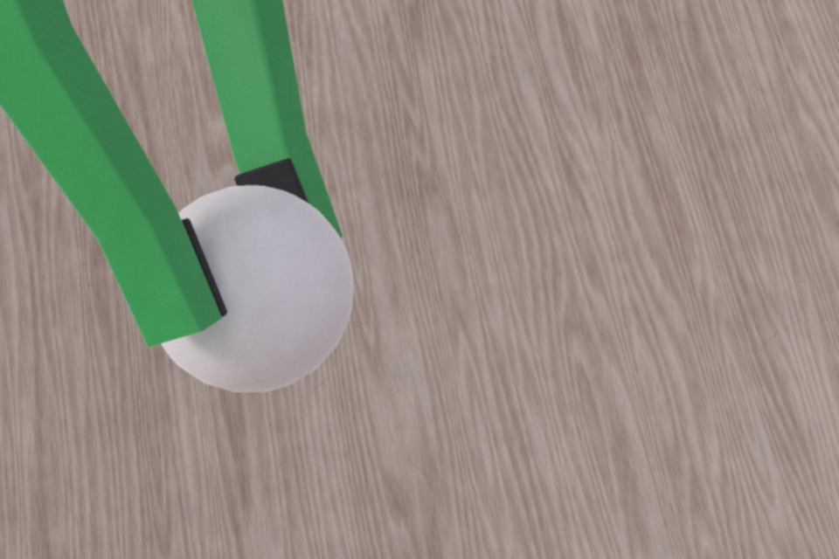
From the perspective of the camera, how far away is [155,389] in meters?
2.088

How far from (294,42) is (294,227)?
184.0 cm

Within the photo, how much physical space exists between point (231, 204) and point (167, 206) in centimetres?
2.1

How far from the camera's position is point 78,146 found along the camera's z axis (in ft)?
1.628

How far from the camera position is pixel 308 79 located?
7.617 ft

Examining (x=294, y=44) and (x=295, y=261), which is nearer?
(x=295, y=261)

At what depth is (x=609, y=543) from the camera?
6.570ft

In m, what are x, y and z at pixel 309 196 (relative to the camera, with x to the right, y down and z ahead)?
(-0.023, -0.018, 0.556)

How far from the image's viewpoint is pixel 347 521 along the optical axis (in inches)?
79.07

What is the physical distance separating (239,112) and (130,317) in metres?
1.591

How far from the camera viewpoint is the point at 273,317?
520mm

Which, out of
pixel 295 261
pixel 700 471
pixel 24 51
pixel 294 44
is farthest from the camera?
pixel 294 44

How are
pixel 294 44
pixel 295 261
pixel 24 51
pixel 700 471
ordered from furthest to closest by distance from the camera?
pixel 294 44 → pixel 700 471 → pixel 295 261 → pixel 24 51

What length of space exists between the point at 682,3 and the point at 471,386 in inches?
19.51

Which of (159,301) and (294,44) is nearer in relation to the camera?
(159,301)

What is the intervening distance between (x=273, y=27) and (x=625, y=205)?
5.536 ft

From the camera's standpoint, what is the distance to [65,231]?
86.39 inches

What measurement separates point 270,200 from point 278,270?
17 millimetres

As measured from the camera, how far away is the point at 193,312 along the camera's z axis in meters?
0.508

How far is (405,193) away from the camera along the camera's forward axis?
2.235 metres

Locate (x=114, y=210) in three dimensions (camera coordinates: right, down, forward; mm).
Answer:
(-59, -13, 504)

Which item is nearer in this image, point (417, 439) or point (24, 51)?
point (24, 51)

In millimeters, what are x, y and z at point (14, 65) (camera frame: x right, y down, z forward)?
(-76, -40, 488)
